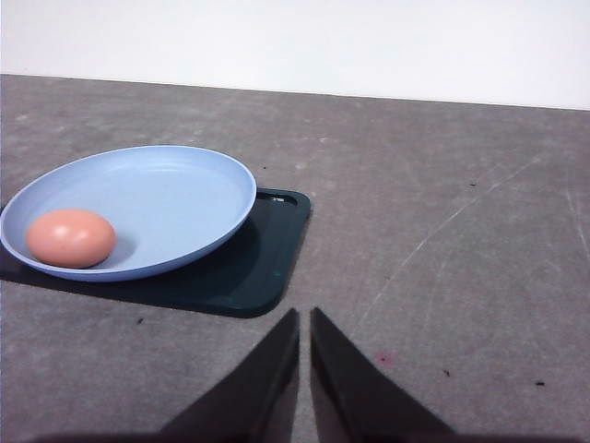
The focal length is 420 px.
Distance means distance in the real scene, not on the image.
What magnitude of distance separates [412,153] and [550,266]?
221 millimetres

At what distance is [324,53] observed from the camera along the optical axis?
672 mm

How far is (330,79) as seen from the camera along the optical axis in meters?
0.692

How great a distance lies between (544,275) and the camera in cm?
32.3

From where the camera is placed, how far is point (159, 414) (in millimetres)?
222

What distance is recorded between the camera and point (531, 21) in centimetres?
60.4

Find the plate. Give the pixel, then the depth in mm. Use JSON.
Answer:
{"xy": [175, 198], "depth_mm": 387}

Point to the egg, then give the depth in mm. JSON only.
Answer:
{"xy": [70, 237], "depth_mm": 282}

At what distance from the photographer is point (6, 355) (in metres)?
0.251

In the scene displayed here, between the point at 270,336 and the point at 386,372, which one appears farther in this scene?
the point at 386,372

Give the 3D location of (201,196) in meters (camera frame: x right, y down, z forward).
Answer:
(-0.095, -0.023, 0.388)

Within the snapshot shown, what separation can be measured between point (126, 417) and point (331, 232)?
0.688 feet

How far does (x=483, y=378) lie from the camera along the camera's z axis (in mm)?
245

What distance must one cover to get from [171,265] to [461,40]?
564 millimetres

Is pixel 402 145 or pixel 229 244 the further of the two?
pixel 402 145

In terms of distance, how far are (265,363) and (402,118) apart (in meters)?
0.576

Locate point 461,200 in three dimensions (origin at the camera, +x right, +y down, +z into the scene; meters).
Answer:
(0.158, -0.020, 0.416)

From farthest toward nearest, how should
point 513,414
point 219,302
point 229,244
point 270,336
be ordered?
point 229,244, point 219,302, point 513,414, point 270,336

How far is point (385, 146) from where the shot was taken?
52.6 centimetres
